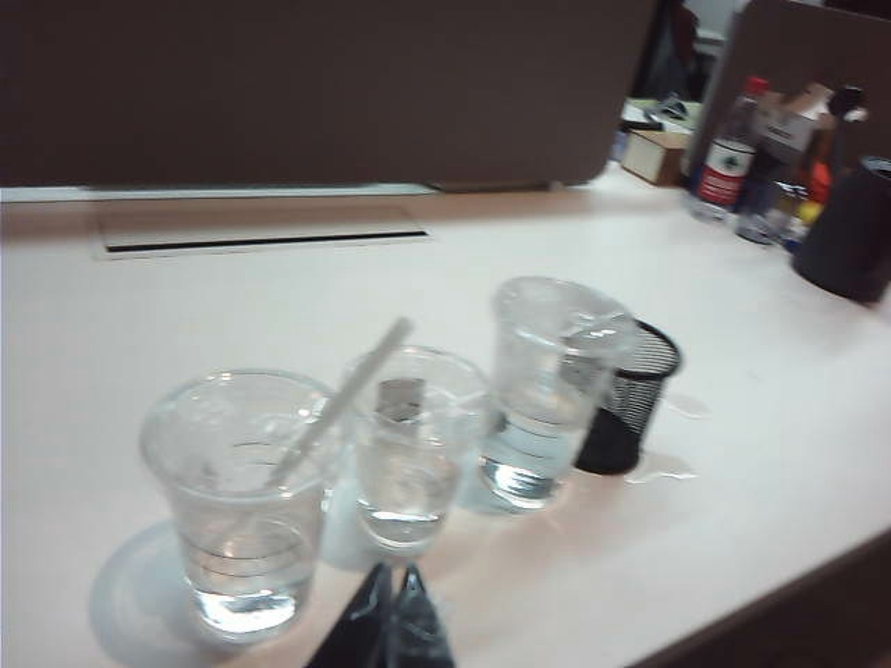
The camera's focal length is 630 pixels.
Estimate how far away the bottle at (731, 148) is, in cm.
104.5
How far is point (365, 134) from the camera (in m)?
0.88
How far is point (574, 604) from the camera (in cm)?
40.0
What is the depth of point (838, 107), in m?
1.12
